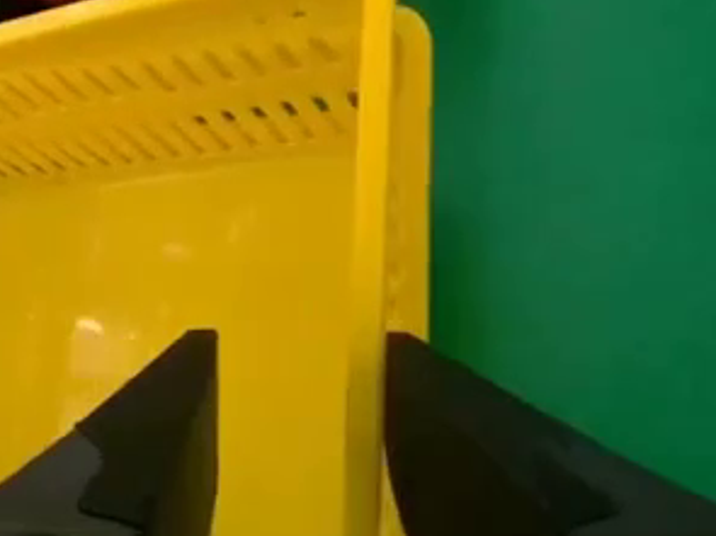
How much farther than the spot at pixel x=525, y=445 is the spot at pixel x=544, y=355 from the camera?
9 centimetres
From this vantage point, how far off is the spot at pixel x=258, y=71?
15 centimetres
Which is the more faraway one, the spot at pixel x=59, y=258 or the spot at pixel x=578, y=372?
the spot at pixel x=59, y=258
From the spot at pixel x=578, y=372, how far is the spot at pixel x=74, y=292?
12 centimetres
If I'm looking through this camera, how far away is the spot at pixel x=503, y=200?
18 centimetres
